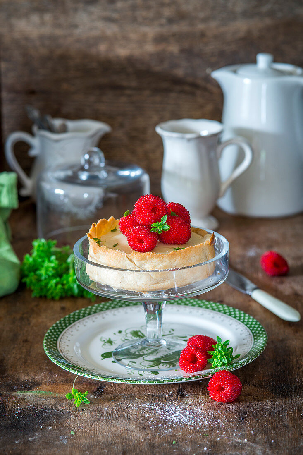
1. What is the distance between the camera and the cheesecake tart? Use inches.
23.2 inches from the camera.
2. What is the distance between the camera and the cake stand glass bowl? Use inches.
It's about 23.2 inches away.
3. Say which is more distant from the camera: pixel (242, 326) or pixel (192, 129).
Pixel (192, 129), by depth.
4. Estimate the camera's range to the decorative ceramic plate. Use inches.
Around 27.3 inches.
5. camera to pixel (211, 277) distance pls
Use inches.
Looks like 23.8 inches.
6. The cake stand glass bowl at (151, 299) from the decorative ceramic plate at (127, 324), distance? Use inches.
Best guess: 4.4 inches.
